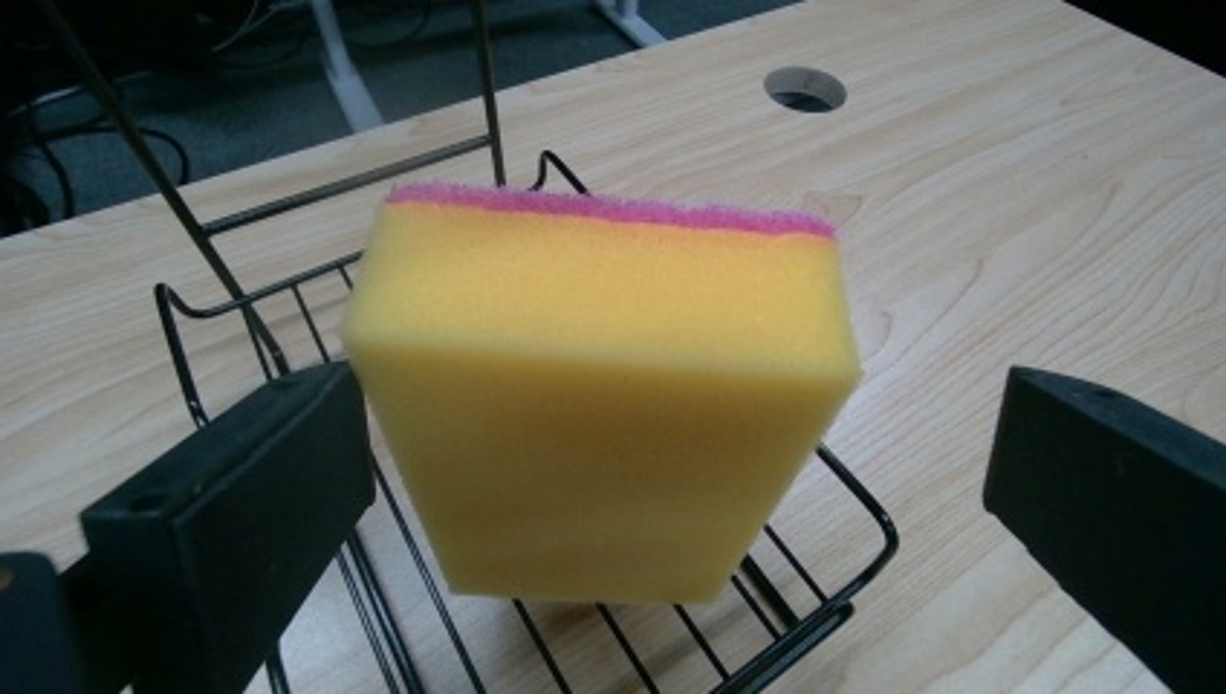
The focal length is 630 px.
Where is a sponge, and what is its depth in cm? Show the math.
Location: (602, 345)
Endpoints: (361, 380), (830, 420)
Apparent size = sqrt((830 - 361)^2 + (420 - 380)^2) = 471 px
Real size: about 6.4 cm
Distance = focal length * real size / apparent size = 630 * 6.4 / 471 = 8.6 cm
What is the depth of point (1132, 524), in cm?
6.7
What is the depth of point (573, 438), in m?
0.097
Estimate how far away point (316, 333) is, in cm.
25.4
